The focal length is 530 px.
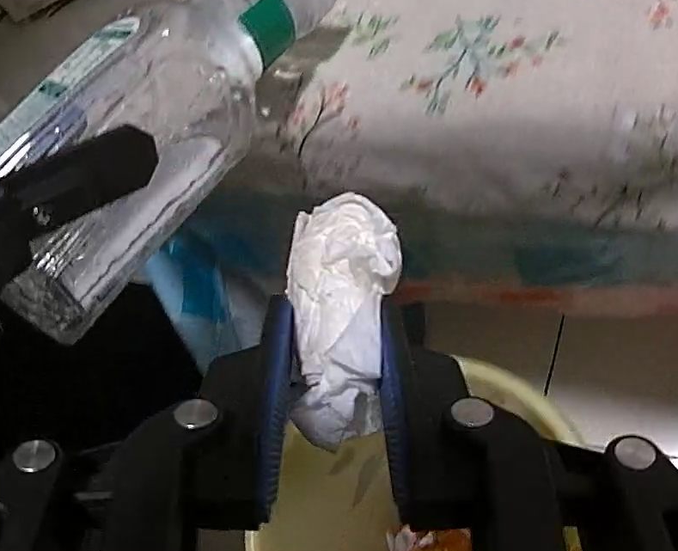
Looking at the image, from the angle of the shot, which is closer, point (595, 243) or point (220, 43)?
point (220, 43)

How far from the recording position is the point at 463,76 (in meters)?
0.162

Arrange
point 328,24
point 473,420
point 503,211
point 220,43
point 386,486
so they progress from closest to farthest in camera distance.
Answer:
point 473,420
point 220,43
point 503,211
point 328,24
point 386,486

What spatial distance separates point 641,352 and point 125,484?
52.8cm

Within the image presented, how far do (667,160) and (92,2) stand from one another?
7.584ft

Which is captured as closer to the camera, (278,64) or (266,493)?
(266,493)

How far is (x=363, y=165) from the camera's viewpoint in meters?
0.194

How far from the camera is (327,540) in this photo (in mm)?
380

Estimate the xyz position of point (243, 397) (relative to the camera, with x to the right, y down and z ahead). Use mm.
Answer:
(-16, 21, 88)

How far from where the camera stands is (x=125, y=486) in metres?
0.064

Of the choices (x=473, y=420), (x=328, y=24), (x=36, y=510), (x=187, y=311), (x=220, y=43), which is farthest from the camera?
(x=187, y=311)

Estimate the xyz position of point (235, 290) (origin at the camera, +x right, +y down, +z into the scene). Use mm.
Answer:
(-86, 14, 433)

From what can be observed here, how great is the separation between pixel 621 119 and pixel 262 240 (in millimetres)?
231

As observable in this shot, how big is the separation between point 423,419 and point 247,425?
28 mm

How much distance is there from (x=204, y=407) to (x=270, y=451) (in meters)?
0.013

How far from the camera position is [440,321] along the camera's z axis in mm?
593

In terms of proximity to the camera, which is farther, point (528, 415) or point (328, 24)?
point (528, 415)

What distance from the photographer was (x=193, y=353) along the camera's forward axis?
37.0cm

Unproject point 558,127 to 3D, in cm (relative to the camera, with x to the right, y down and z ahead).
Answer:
(6.7, -4.3, 14.5)

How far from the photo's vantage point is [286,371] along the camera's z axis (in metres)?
0.100

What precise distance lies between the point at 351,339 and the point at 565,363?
1.500 feet

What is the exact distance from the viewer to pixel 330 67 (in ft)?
0.638

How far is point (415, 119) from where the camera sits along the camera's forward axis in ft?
0.557
